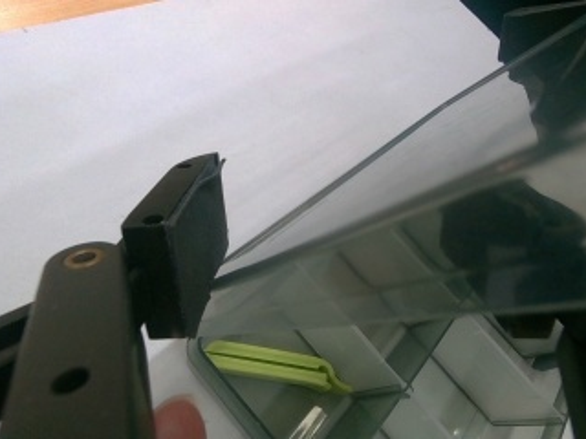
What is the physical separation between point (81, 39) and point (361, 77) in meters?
0.18

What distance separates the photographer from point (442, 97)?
1.037ft

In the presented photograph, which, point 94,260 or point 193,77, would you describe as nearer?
point 94,260

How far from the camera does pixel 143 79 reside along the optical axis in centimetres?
22.1

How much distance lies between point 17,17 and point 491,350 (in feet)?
1.02

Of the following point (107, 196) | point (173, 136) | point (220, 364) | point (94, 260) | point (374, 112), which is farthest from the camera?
point (374, 112)

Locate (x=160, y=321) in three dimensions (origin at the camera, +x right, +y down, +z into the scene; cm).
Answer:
(-2.8, 2.1, 8.5)

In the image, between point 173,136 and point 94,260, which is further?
point 173,136

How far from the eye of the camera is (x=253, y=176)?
0.22 meters

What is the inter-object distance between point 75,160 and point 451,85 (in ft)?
0.95

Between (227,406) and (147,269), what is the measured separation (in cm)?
8.7

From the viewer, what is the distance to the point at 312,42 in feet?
0.95

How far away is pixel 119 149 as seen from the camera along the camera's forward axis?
0.647 ft

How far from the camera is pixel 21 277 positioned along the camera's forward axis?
0.517ft

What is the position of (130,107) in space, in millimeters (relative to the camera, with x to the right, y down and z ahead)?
(-84, -59, 210)

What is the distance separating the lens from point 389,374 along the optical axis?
0.15 meters

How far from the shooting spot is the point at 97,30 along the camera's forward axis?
22.5 cm

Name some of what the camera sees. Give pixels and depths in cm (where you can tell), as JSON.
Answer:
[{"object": "small green clip", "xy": [273, 364], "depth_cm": 16.3}, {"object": "clear lid", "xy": [471, 174]}]
